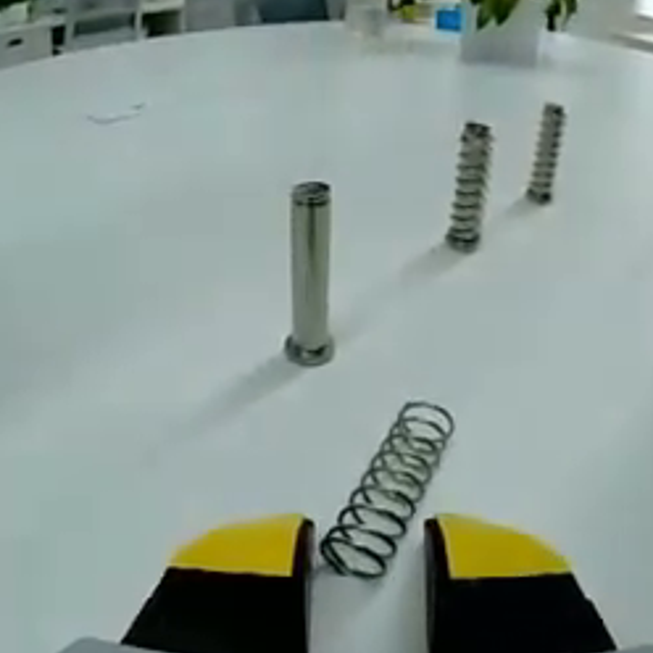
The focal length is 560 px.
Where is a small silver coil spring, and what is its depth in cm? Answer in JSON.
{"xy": [477, 135], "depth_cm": 23.5}
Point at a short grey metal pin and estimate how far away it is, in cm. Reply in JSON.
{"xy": [314, 198], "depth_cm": 15.5}
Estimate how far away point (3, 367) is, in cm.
16.1
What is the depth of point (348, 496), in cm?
13.4
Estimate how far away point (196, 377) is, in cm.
17.0
